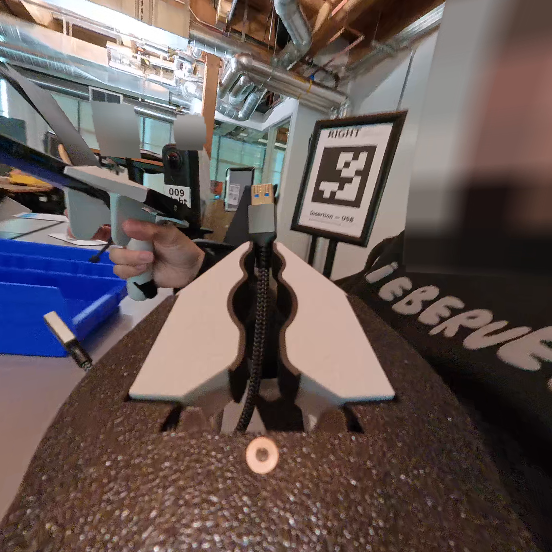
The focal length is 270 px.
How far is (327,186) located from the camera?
0.724m

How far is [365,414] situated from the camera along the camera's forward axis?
62 millimetres

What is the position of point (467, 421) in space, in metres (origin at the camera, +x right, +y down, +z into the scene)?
(0.042, 0.032, 0.062)

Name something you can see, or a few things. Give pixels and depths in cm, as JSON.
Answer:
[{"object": "framed marker sign", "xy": [345, 176], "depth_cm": 68.9}, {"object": "blue bin", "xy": [16, 292], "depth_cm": 29.8}]

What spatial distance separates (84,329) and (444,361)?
43.9cm

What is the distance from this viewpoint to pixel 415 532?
4.3 cm

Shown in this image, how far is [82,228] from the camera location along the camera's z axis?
0.252 meters

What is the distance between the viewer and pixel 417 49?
281.6 centimetres

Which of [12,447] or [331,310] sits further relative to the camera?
[12,447]

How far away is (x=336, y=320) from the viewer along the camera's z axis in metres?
0.087

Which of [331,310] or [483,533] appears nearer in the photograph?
[483,533]

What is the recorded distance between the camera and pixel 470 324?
0.283 metres

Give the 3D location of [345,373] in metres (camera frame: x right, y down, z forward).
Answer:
(0.018, 0.025, 0.071)

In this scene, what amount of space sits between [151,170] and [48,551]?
3615mm

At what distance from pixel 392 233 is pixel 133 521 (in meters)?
3.273

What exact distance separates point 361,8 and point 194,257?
3.410 metres

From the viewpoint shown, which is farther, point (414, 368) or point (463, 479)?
point (414, 368)

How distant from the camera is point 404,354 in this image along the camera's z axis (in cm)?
7.7
